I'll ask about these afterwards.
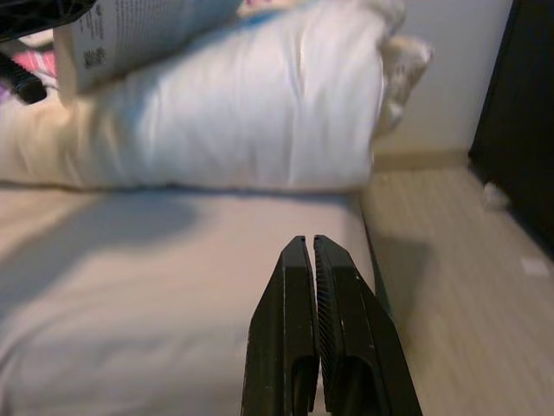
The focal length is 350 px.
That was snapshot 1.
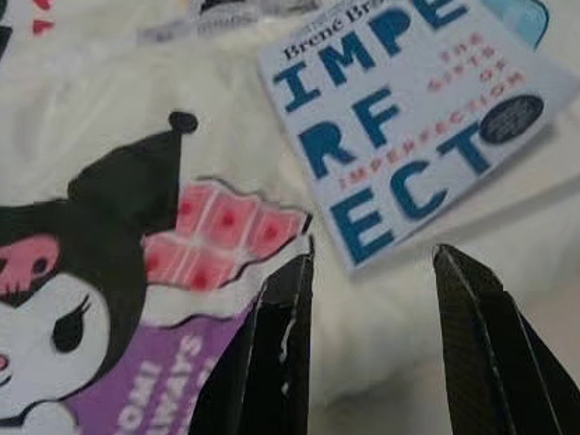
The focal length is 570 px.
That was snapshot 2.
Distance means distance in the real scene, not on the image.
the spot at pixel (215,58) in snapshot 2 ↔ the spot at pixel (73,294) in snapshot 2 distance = 18.5 cm
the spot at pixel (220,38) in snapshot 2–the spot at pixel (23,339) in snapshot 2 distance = 24.0 cm
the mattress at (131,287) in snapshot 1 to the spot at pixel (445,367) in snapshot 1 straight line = 61.4 cm
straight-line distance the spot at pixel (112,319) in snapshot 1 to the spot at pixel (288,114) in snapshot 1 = 15.9 cm
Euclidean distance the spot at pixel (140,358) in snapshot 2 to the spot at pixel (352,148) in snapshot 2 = 15.5 cm
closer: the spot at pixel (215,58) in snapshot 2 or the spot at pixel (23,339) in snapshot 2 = the spot at pixel (23,339) in snapshot 2
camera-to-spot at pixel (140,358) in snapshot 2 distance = 26.9 cm
